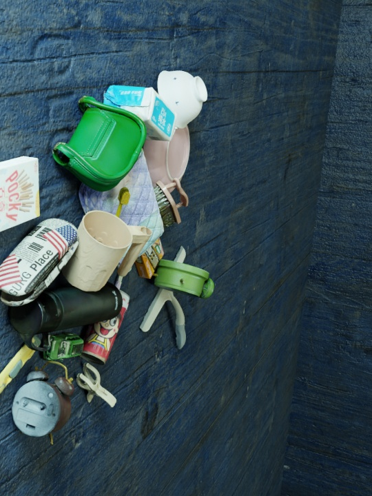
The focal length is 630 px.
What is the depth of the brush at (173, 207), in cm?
124.1
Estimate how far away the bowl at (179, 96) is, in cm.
123.7
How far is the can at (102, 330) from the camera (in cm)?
114.3
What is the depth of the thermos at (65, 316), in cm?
100.9
